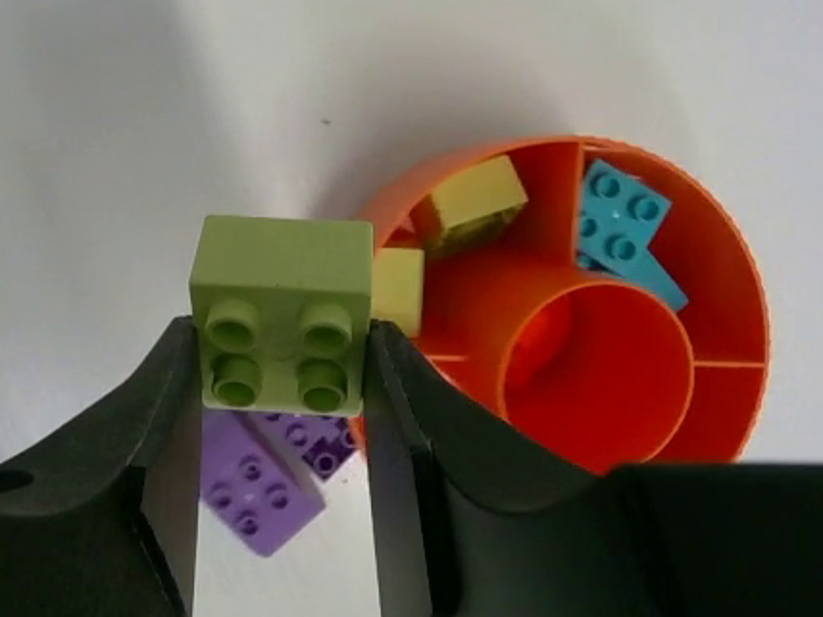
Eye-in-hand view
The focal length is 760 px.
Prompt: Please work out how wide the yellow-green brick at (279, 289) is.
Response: Around 3.1 centimeters, I'd say.

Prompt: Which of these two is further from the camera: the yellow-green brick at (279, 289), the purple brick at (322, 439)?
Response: The purple brick is the farther one.

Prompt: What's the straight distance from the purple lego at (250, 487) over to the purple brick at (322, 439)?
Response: My estimate is 3.8 centimeters.

